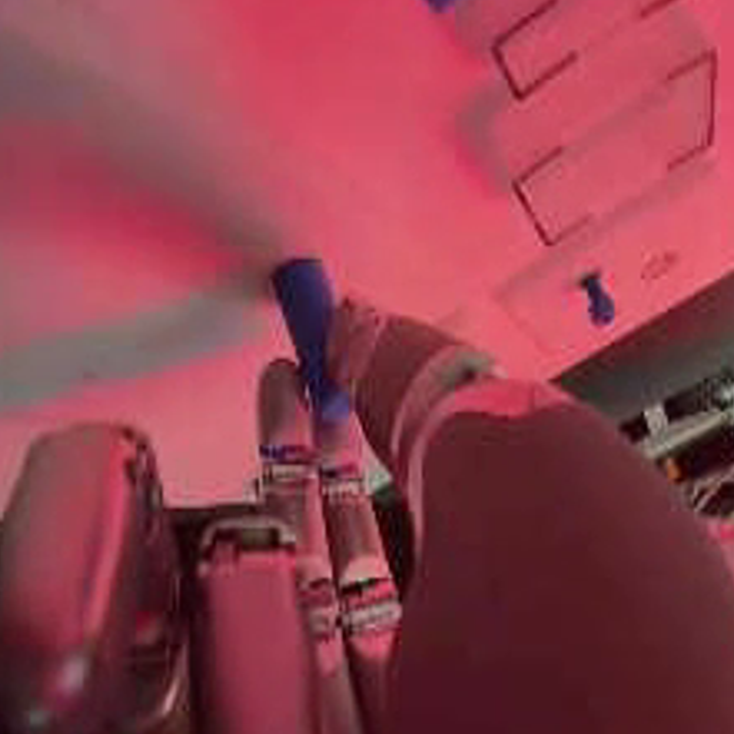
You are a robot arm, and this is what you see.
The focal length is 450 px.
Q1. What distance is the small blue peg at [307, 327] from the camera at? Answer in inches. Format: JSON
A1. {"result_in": 5.3}

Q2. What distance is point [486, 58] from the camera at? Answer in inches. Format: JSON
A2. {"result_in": 4.3}

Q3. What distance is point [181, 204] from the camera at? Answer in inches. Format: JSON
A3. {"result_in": 4.6}

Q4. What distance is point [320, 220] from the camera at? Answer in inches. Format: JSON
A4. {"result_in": 5.6}

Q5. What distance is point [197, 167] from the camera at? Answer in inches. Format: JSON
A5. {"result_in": 4.4}

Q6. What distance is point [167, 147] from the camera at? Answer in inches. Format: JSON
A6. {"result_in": 4.1}

